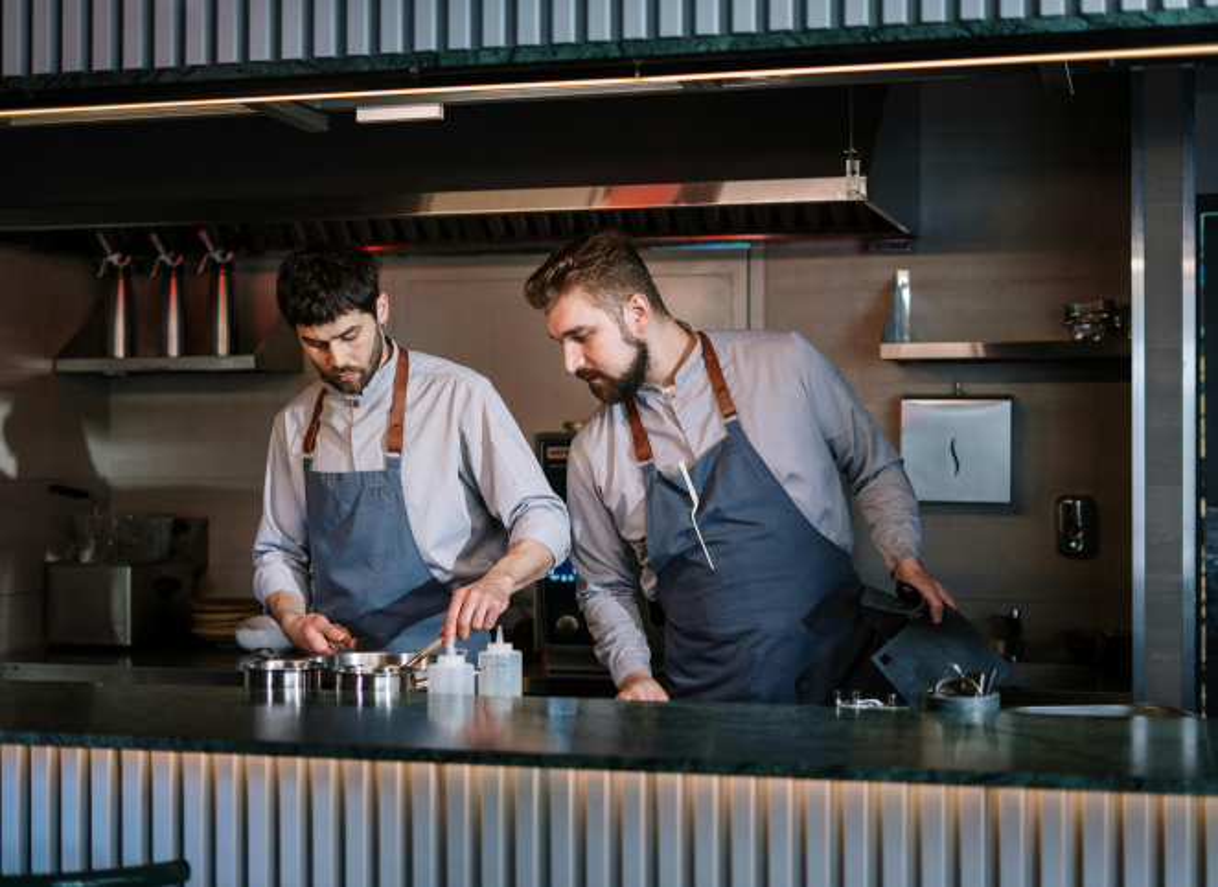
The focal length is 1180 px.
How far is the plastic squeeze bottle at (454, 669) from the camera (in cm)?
189.4
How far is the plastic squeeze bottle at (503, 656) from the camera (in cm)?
194.7
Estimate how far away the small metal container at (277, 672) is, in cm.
194.5
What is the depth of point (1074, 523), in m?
3.729
